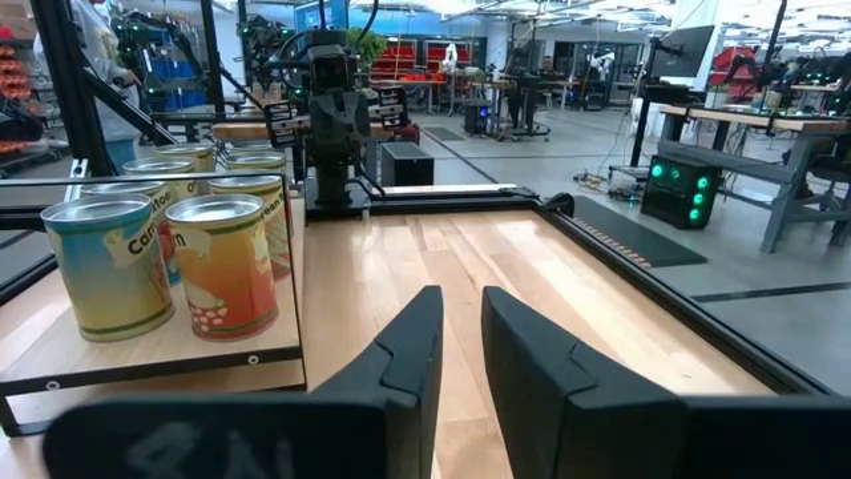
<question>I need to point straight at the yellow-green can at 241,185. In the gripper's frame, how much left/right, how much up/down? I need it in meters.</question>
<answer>left: 0.176m; down: 0.034m</answer>
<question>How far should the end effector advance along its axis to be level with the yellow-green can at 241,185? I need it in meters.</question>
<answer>0.277m</answer>
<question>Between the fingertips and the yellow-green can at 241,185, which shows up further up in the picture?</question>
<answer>the yellow-green can at 241,185</answer>
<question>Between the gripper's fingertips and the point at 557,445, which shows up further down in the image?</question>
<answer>the point at 557,445</answer>
